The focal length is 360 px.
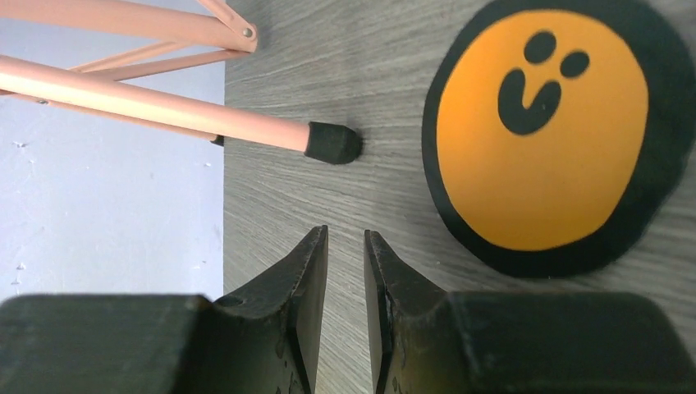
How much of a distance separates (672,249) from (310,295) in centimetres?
9.3

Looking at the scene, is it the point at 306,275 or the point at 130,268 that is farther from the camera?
the point at 130,268

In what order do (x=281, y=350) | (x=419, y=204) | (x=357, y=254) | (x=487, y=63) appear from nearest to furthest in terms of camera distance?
(x=281, y=350)
(x=487, y=63)
(x=419, y=204)
(x=357, y=254)

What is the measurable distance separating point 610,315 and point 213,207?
0.444m

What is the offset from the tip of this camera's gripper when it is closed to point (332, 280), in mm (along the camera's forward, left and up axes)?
(56, 7, -31)

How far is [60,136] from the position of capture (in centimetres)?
33.5

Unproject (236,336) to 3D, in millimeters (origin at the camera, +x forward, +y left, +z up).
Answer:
(46, 15, -18)

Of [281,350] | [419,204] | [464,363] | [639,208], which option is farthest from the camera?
[419,204]

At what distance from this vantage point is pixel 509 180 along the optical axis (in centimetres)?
11.6

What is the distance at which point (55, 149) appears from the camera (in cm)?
33.4

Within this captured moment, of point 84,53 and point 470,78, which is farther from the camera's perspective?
point 84,53

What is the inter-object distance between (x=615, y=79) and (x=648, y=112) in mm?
12

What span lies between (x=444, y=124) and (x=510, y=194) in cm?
3.8

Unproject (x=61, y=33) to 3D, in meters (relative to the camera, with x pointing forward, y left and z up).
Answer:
(0.322, 0.264, 0.151)

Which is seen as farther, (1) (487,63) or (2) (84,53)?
(2) (84,53)

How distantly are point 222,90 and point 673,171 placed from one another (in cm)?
40.3

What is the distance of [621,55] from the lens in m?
0.091

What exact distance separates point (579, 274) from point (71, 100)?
7.74 inches

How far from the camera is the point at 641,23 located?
0.088 m

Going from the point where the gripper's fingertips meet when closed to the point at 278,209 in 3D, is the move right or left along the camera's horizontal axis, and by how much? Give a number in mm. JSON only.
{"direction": "left", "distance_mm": 49}

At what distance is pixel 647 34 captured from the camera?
8.7 cm

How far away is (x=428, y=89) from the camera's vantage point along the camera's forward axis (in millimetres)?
143

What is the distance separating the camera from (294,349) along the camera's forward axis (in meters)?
0.076

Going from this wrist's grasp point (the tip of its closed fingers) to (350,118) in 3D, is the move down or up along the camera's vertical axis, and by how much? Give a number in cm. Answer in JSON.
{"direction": "up", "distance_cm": 5.8}

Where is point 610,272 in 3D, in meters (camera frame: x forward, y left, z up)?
(0.097, -0.072, -0.021)

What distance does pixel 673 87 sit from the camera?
8.4 centimetres

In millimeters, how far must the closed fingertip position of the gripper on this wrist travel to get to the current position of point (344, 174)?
52
